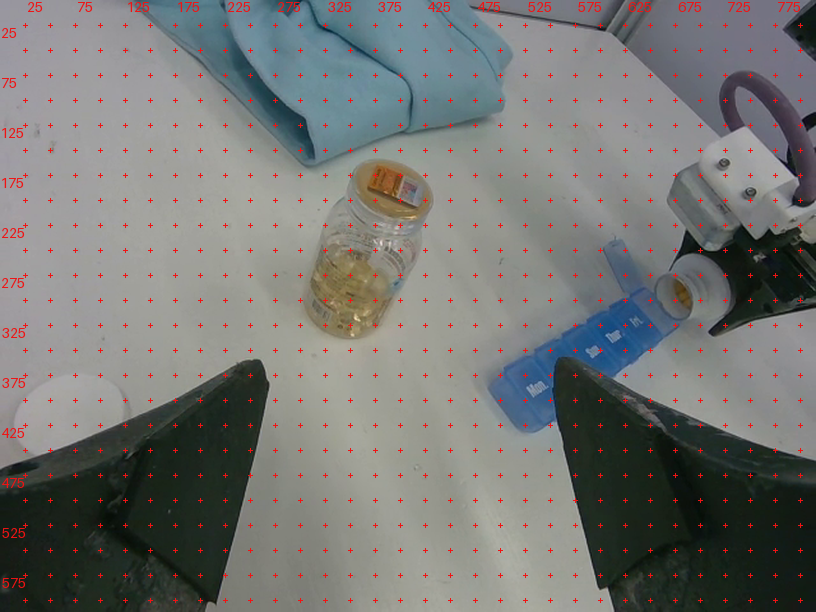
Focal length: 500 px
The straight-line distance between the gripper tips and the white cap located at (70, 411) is 15.9 cm.
